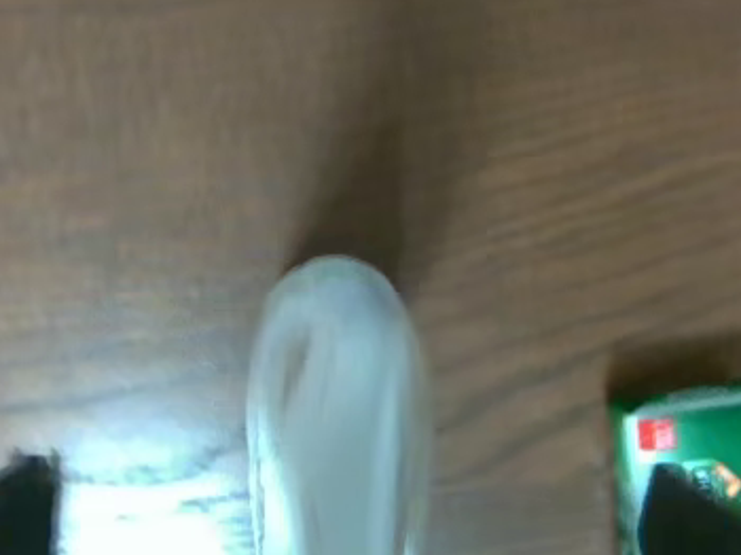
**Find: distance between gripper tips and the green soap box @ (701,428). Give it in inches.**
7.5

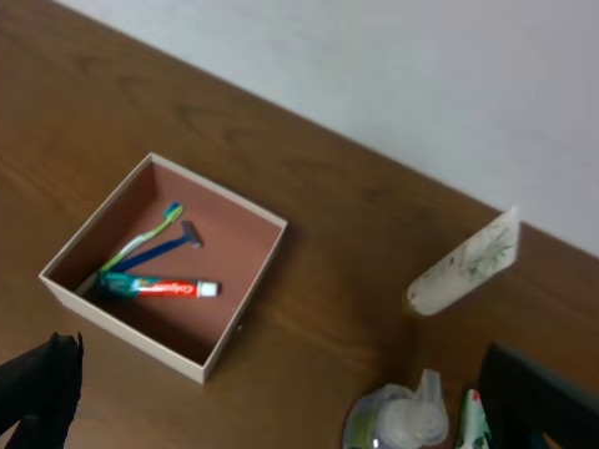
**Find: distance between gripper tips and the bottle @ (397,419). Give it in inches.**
12.2

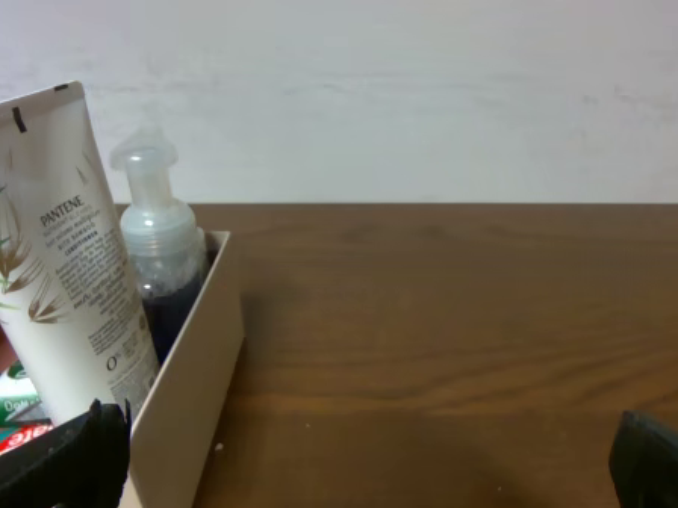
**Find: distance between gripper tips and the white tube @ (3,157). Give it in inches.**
6.1

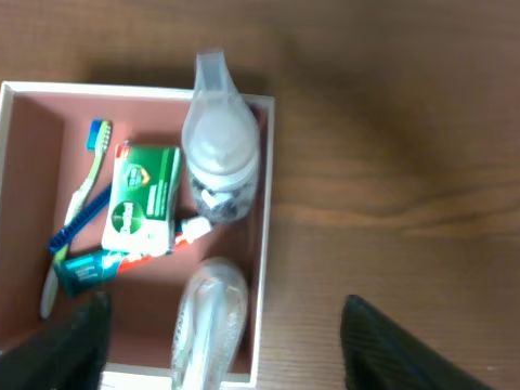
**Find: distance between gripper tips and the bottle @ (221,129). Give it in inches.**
3.6

